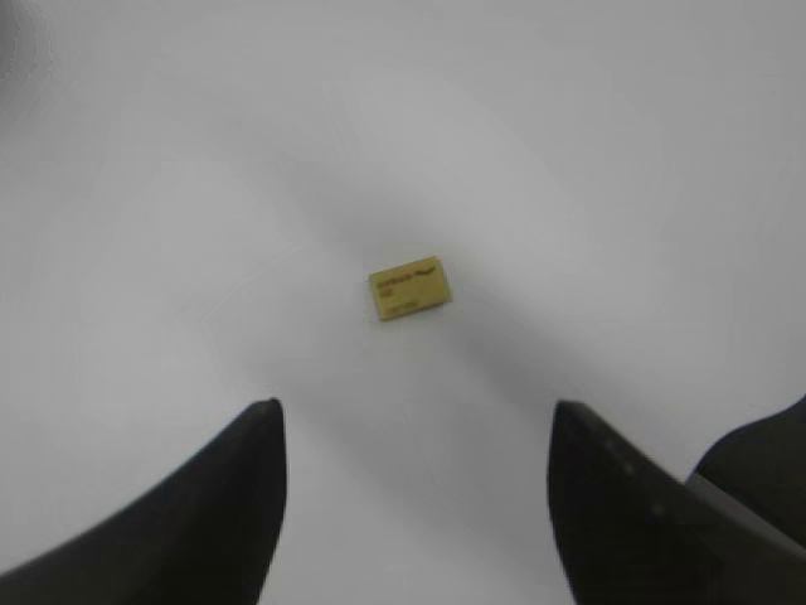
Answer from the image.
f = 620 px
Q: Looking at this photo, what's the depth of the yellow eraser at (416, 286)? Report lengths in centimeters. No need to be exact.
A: around 27 cm
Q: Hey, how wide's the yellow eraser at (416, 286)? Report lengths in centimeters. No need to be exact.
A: around 2 cm
